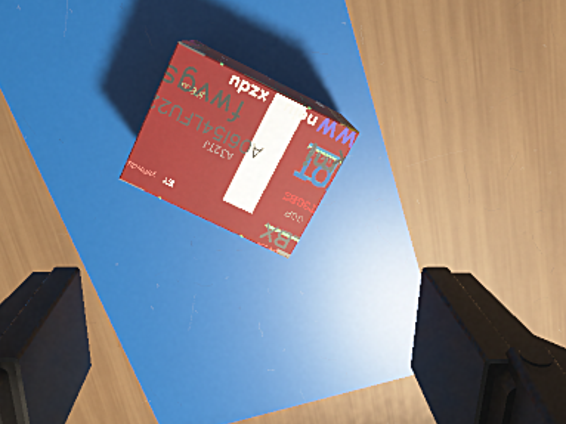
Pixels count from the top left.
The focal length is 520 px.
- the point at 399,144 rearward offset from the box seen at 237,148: 7 centimeters
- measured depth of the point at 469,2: 32 centimeters
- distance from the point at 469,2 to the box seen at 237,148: 17 centimeters
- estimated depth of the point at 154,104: 26 centimeters
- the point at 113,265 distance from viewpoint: 36 centimeters
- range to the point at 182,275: 37 centimeters
